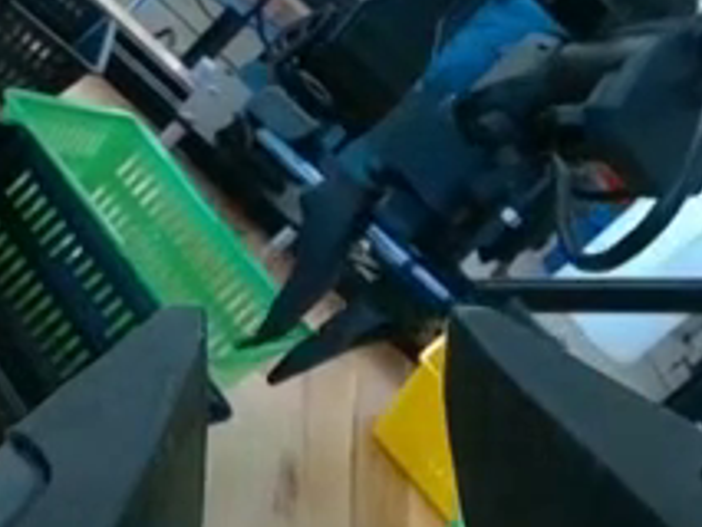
At what distance from the camera does the spot at 538,462 appear?
Approx. 8.5 cm
Which is closer to where the photo was taken from, the spot at 410,87 or the spot at 558,363?
The spot at 558,363
whats closer to the camera the spot at 245,116 or the spot at 60,512
The spot at 60,512
